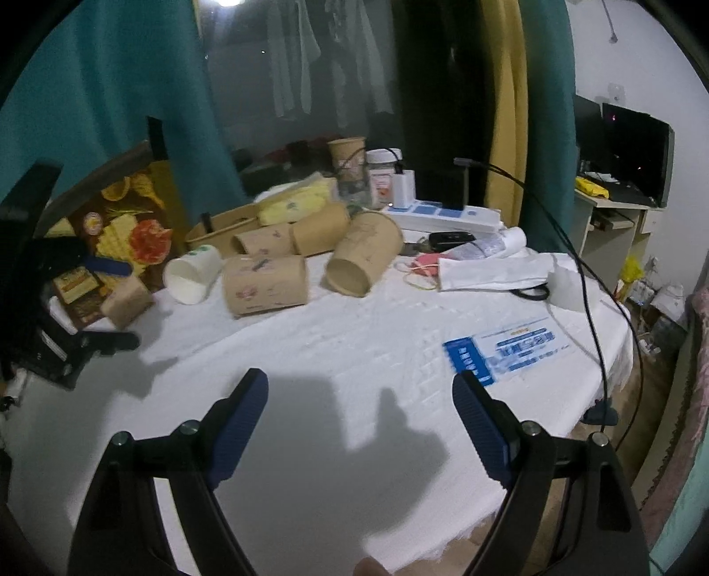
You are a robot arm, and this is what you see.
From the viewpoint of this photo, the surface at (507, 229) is 32 cm away.
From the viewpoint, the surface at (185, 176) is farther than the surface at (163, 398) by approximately 20 cm.
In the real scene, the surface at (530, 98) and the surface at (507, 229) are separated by 68 cm, point to point.
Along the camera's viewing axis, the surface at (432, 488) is 14 cm out.
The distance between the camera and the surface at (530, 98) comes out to 55 cm.
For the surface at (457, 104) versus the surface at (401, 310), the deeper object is the surface at (457, 104).
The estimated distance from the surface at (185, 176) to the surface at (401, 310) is 48 cm.
